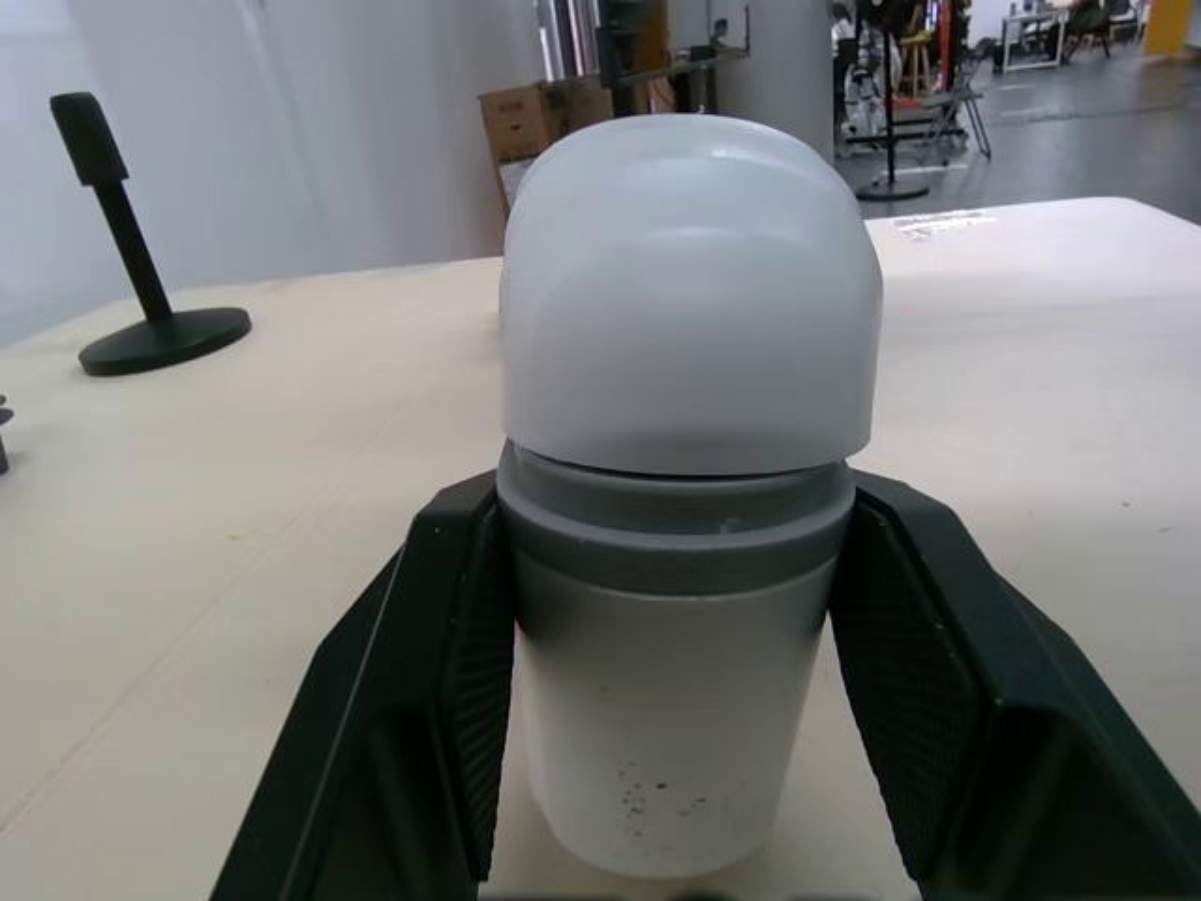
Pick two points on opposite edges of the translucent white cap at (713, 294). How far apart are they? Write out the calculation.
Physical size ≈ 3.9 cm
Endpoints: (501, 294), (881, 294)
Size in the image = 881 - 501 = 380 px
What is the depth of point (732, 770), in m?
0.094
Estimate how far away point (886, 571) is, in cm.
7.5
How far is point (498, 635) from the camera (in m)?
0.081
